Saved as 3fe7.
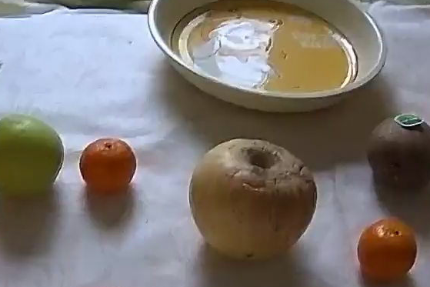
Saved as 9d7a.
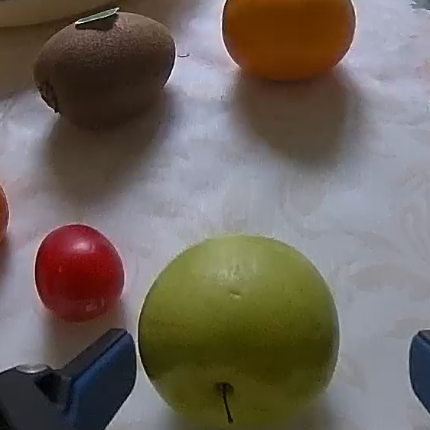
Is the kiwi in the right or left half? left
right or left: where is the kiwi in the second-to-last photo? right
